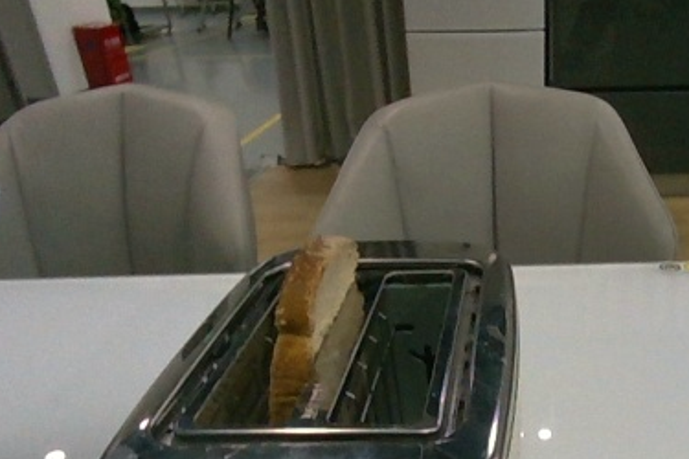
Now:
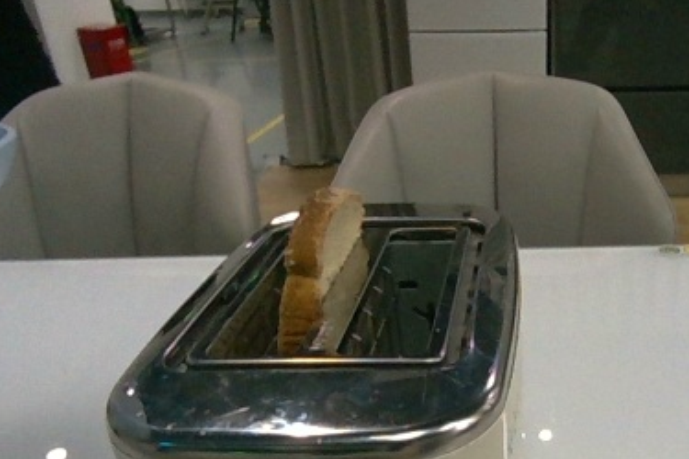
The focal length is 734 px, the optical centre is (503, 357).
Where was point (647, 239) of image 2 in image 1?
[647, 251]
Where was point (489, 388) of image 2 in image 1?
[489, 458]
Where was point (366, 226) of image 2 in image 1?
[361, 269]
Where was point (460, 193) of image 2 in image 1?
[458, 204]
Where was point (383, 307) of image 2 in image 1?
[378, 356]
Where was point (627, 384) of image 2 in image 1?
[628, 412]
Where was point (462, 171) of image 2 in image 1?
[459, 184]
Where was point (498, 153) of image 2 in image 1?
[496, 165]
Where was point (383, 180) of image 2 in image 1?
[379, 192]
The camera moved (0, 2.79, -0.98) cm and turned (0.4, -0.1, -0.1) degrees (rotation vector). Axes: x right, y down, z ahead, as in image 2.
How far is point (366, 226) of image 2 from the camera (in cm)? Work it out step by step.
In image 1: (361, 269)
Lens distortion: small
Without the rotation = (361, 269) rotated by (-0.4, 0.1, 0.1) degrees = (363, 274)
Shift in y = 274 − 226 = 48 px
Pixels from centre = 274 − 357 = -83 px
Depth = (focal length × move down − pixels from centre × move ahead) ÷ shift = (734 × 2.79 − (-83) × (-0.98)) ÷ 48 = (2047.86 − 81.34) ÷ 48 = 1966.52 ÷ 48 = 41.0 cm
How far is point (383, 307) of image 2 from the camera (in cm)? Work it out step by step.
In image 1: (378, 356)
Lens distortion: small
Without the rotation = (378, 356) rotated by (-0.4, 0.1, 0.1) degrees = (379, 361)
Shift in y = 361 − 307 = 54 px
Pixels from centre = 361 − 357 = 4 px
Depth = (focal length × move down − pixels from centre × move ahead) ÷ shift = (734 × 2.79 − 4 × (-0.98)) ÷ 54 = (2047.86 − (-3.92)) ÷ 54 = 2051.78 ÷ 54 = 38.0 cm
